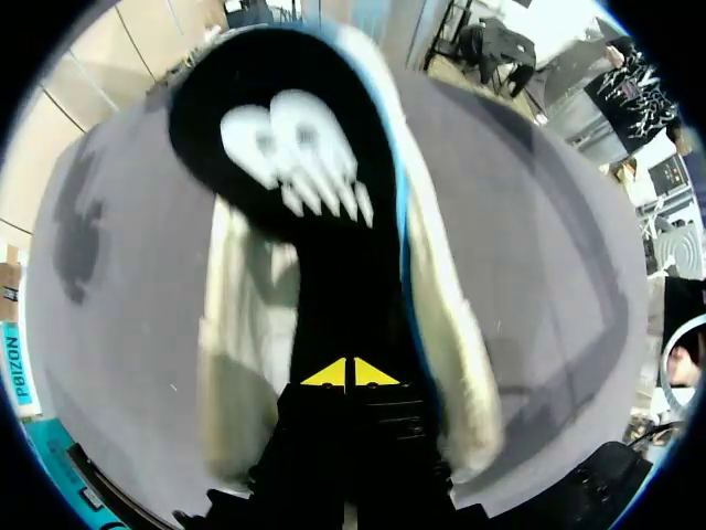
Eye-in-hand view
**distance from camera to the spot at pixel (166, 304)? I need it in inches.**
5.6in

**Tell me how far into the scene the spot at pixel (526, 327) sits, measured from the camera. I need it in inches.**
6.2in

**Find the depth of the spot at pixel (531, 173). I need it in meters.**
0.186m

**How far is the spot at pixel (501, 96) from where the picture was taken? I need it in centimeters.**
20.7cm

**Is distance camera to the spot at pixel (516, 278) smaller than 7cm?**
No

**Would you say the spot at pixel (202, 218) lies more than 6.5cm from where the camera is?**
Yes

